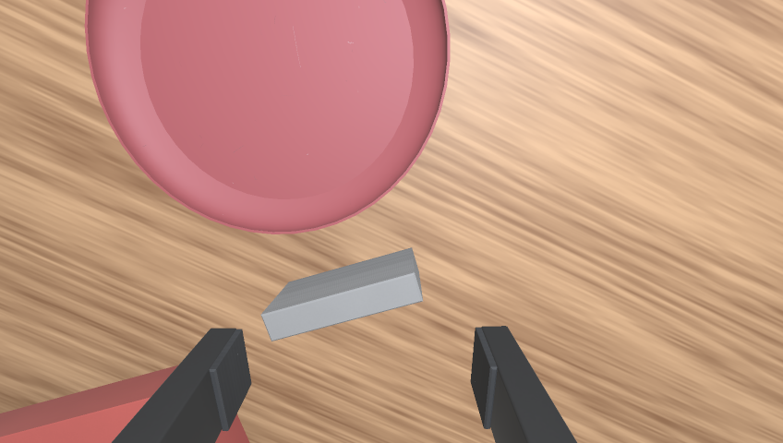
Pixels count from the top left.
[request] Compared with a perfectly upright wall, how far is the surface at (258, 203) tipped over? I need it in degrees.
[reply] 68
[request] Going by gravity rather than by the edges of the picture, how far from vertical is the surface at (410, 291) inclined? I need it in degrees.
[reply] 90
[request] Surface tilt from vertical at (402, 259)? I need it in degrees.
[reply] 0
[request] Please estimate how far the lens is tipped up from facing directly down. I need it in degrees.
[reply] 12
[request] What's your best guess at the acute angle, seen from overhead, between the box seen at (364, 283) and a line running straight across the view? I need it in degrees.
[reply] 17
